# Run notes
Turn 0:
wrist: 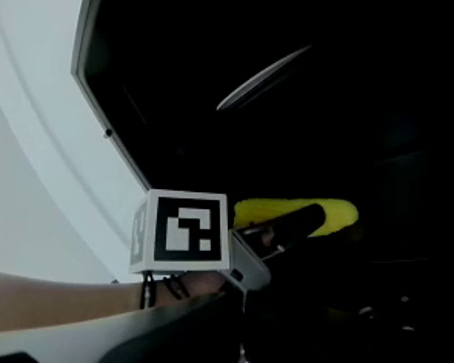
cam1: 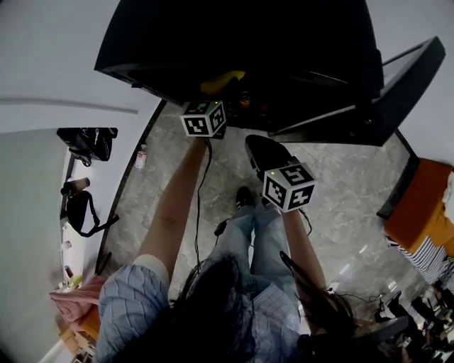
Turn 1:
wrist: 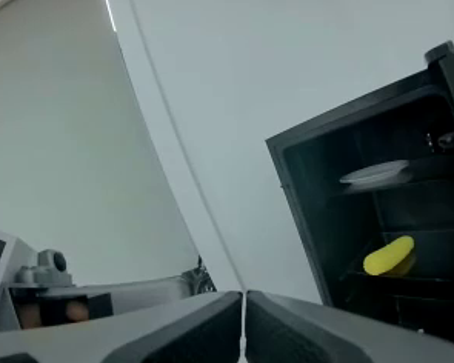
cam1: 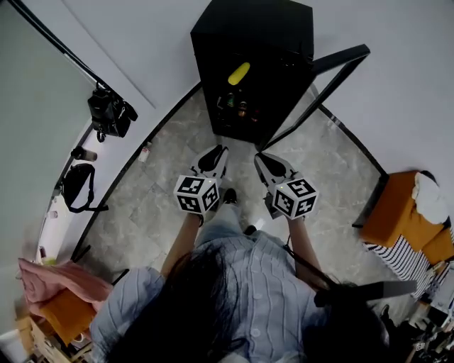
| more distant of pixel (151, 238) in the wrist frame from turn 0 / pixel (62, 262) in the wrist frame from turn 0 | pixel (62, 262) in the wrist frame from turn 0 |
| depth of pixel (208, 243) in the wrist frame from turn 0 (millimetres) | 177 |
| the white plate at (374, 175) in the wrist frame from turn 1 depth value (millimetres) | 469 |
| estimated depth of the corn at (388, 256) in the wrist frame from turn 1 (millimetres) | 441 |
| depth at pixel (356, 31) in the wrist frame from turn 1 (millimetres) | 823 |
